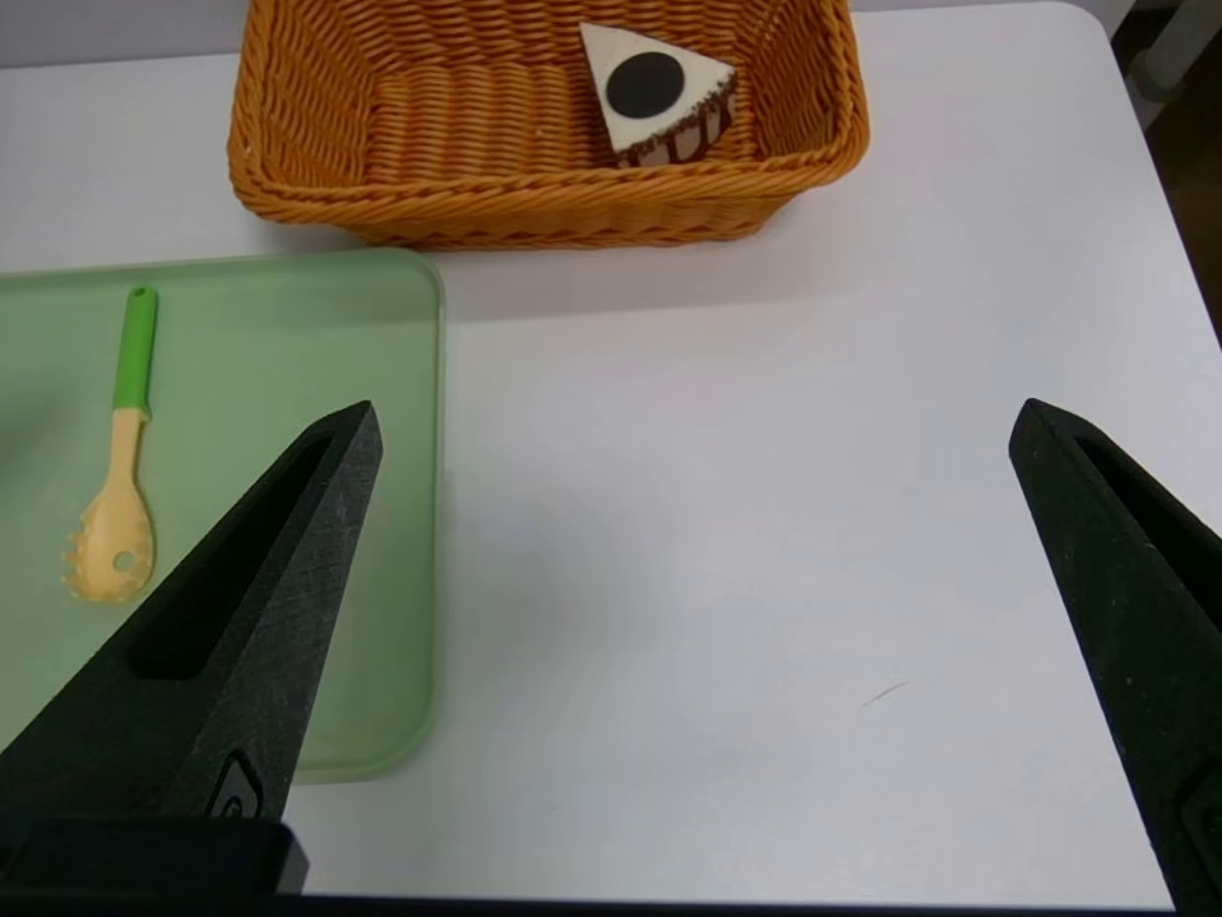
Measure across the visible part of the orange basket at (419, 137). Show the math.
Actual size: about 29.6 cm
Edge pixels: (232, 123), (866, 123)
Size in pixels = 866 - 232 = 634 px
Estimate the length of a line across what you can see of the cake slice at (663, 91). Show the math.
Actual size: about 6.8 cm
Edge pixels: (599, 95), (734, 88)
Size in pixels = sqrt((734 - 599)^2 + (95 - 88)^2) = 135 px
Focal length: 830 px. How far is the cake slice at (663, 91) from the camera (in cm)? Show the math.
Depth = focal length * actual size / size in pixels = 830 * 6.8 / 135 = 41.8 cm
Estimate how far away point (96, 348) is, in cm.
44.2
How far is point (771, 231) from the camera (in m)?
0.463
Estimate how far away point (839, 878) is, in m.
0.341
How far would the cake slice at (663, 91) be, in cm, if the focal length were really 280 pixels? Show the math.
Depth = focal length * actual size / size in pixels = 280 * 6.8 / 135 = 14.1 cm
